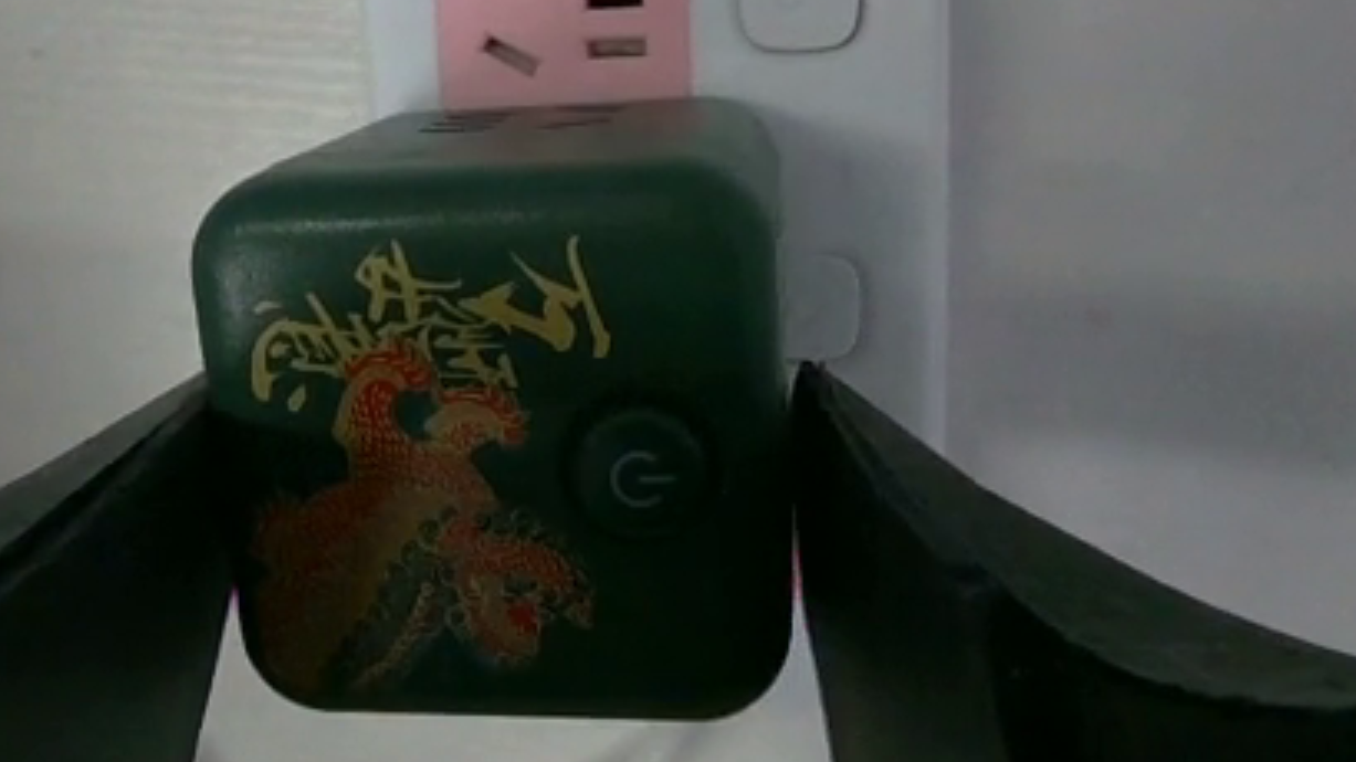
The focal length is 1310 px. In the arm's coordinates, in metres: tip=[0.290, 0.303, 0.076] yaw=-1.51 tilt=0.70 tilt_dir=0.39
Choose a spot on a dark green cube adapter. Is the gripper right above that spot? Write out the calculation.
Dark green cube adapter: at (495, 376)
Where the gripper would land: (516, 407)
Error right in the picture ≈ 0.007 m
Error up in the picture ≈ 0.013 m
Picture right, in the arm's axes = (cos(yaw), sin(yaw)) = (cos(-1.51), sin(-1.51)) = (0.061, -0.998)
Picture up, in the arm's axes = (-sin(yaw), cos(yaw)) = (0.998, 0.061)
Move = error right × picture right + error up × picture up = 0.007 × (0.061, -0.998) + 0.013 × (0.998, 0.061) = (0.013, -0.006) m
Target = tip + move = (0.290, 0.303) + (0.013, -0.006) = (0.303, 0.297) m
Distance to move = √(0.013² + (-0.006)²) = 0.014 m
Lined up (within 0.02 m)? 0.014 < 0.02, so yes
